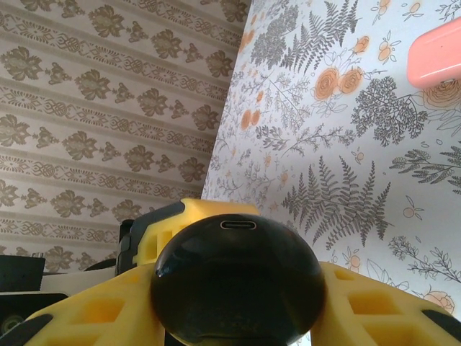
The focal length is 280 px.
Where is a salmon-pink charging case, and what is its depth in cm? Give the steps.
Pixel: (434, 54)
Edges: (433, 29), (433, 86)
Size in pixels = 86 - 29 = 57 px
Actual size ~ 4.2 cm
Distance = focal length * actual size / size in pixels = 280 * 4.2 / 57 = 20.6 cm
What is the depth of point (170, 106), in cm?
69.8
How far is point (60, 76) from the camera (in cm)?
60.2
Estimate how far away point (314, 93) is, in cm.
36.2
